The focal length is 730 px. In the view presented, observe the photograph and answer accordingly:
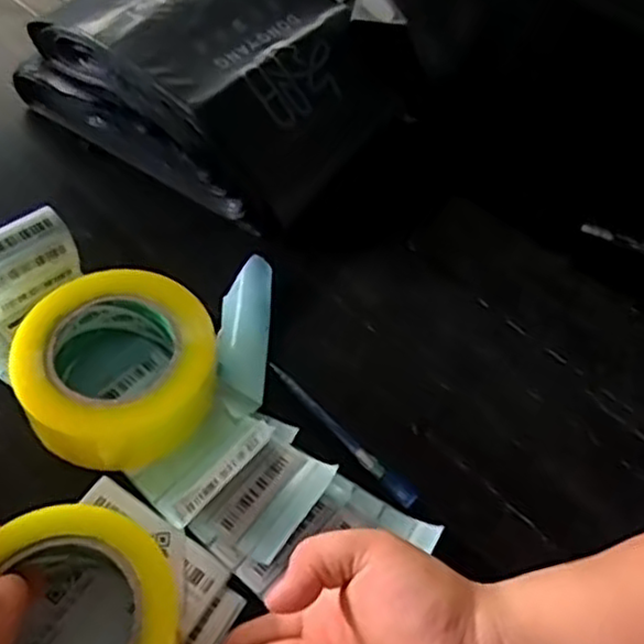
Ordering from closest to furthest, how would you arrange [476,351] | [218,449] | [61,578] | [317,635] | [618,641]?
1. [618,641]
2. [317,635]
3. [61,578]
4. [218,449]
5. [476,351]

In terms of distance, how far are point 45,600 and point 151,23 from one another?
17.06 inches

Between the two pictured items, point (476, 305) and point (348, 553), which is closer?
point (348, 553)

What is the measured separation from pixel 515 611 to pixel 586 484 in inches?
7.85

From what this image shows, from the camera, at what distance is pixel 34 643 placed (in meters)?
0.40

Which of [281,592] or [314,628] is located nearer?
[281,592]

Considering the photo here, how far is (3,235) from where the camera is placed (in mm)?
496

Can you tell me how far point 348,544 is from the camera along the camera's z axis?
0.33m

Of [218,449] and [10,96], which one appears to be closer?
[218,449]

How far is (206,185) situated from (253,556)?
305 millimetres

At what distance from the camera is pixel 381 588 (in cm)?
31.7

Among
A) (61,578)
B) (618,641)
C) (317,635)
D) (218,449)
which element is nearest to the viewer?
(618,641)

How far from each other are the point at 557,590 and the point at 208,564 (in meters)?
0.20

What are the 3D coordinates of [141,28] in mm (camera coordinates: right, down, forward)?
(-146, -237, 580)

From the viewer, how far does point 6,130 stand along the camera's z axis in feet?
2.14

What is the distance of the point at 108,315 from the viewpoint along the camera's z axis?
1.656 ft

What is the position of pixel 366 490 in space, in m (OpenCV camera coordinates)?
(0.028, 0.107, 0.472)

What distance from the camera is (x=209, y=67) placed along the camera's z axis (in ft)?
1.89

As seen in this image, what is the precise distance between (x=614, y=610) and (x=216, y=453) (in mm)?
261

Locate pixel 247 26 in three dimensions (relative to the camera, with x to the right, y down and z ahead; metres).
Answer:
(-0.064, -0.251, 0.610)

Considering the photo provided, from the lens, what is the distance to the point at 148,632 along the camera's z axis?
0.37 metres

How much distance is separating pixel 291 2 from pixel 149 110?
170 mm

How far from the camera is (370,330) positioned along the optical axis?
0.55 meters
